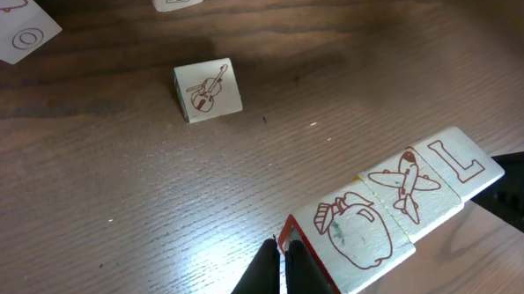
Seen from my wrist camera, is the violin cube at (204, 79) above or below my line, and how far? [mm] Answer: 41 mm up
Tell me the up/down offset of the red drawing at (350, 222) relative to the end effector's line of sight in the wrist image. [mm] Answer: 12 mm up
Could you tell me how far to the left or right the red drawing at (350, 222) is from the fingers? [mm] Answer: 22 mm to the right
